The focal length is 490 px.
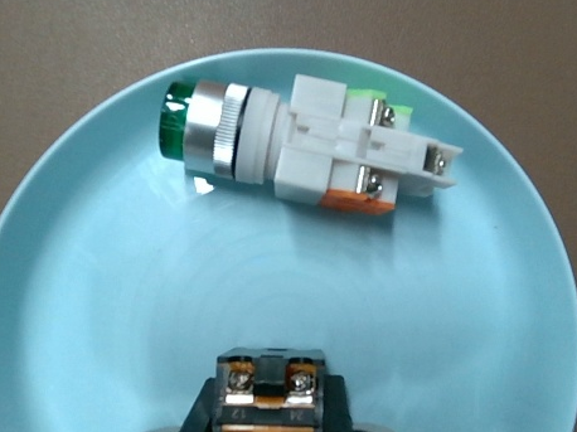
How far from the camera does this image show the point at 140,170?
0.521 ft

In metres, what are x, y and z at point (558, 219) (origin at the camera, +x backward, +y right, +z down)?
(-0.168, 0.095, 0.001)

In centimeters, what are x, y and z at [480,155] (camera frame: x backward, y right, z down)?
(-15.3, 6.1, -1.9)

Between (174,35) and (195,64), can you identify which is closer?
(195,64)

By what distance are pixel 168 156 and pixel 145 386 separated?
0.074 metres

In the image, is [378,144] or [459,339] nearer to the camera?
[378,144]

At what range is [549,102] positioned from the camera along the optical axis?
0.557ft

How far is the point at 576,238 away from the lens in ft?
0.550

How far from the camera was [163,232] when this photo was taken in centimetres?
16.0

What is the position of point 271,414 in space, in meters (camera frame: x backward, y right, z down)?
(-0.131, -0.005, 0.054)

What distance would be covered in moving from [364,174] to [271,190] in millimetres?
41

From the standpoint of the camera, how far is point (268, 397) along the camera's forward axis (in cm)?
13.3

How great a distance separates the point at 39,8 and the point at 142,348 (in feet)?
0.389

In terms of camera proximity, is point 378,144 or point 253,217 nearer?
point 378,144

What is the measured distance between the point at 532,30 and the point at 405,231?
8.7 centimetres

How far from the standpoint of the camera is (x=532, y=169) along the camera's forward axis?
16.8 centimetres

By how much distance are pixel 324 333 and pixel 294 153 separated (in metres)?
0.063

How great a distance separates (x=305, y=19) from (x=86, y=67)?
0.076m

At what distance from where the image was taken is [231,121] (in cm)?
13.5

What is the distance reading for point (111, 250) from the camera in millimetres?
158

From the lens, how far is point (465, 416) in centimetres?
15.9
